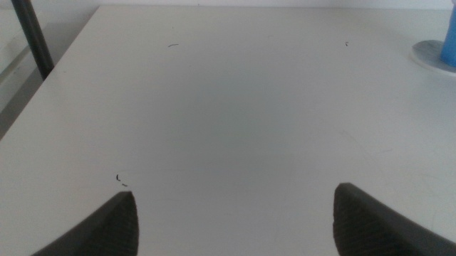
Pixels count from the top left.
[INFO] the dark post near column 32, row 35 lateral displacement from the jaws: left: 0.23 m
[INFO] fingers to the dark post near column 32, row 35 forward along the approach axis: 0.30 m
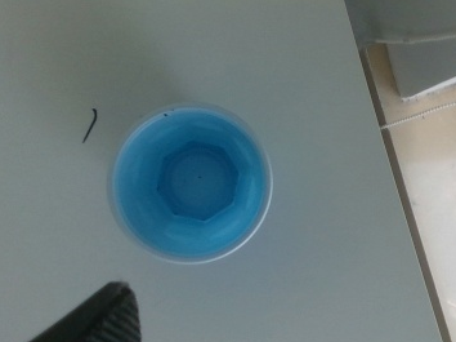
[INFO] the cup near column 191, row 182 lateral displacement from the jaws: left: 0.06 m
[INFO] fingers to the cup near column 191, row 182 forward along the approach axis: 0.21 m
